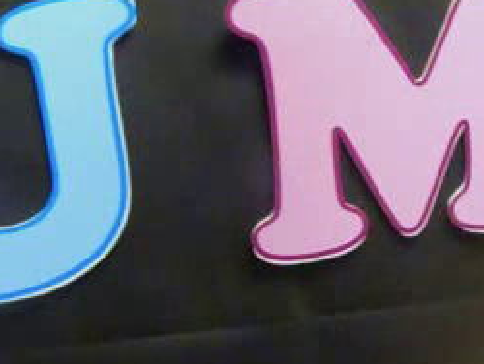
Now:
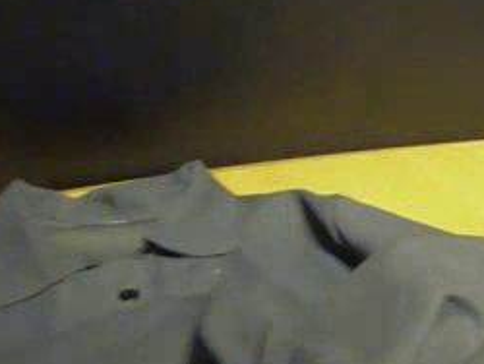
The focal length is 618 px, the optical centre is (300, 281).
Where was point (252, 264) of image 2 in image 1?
out of view
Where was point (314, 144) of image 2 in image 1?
out of view
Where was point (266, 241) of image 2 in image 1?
out of view
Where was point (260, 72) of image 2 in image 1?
out of view
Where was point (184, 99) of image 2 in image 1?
out of view
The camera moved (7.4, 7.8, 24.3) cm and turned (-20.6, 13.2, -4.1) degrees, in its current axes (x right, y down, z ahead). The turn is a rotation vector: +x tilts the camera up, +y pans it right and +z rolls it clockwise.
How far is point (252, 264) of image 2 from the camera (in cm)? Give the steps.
In image 1: out of view, so can't triangulate
Depth by eye ~ 44.0 cm
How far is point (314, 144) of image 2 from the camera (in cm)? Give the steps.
In image 1: out of view, so can't triangulate
Depth by eye ~ 59.9 cm
